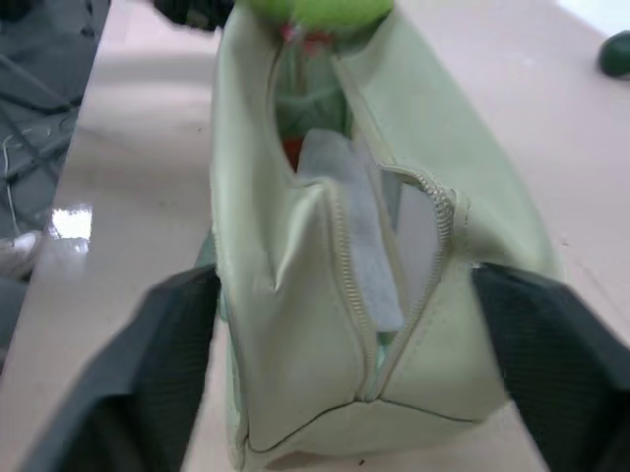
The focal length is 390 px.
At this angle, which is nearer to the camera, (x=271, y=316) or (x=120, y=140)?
(x=271, y=316)

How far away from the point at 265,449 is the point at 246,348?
4.7 centimetres

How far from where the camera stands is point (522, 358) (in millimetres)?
79

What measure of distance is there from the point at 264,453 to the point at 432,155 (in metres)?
0.11

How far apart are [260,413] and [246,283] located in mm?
38

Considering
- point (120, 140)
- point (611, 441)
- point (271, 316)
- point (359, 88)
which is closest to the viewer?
point (611, 441)

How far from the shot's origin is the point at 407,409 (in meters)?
0.12

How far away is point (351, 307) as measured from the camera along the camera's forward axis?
10.3cm

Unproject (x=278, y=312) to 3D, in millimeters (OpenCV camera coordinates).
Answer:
(-8, 18, 94)

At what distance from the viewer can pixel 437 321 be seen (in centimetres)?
10.7

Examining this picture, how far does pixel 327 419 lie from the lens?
0.12 meters

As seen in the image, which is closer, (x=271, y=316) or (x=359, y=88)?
(x=271, y=316)

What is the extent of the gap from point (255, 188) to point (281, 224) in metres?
0.01

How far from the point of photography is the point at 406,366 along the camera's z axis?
110 mm

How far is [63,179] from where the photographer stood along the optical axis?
303mm

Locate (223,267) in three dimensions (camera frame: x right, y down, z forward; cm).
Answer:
(-2.0, 0.7, 8.8)

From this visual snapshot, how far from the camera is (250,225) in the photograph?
9.6 cm

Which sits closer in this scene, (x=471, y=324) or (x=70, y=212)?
(x=471, y=324)

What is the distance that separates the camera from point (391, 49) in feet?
0.54

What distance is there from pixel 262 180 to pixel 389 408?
7.9 centimetres

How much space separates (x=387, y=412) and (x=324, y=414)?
21mm

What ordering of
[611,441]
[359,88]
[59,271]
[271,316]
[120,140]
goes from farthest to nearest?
1. [120,140]
2. [59,271]
3. [359,88]
4. [271,316]
5. [611,441]

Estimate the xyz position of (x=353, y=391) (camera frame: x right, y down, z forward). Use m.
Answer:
(0.012, 0.044, 0.111)
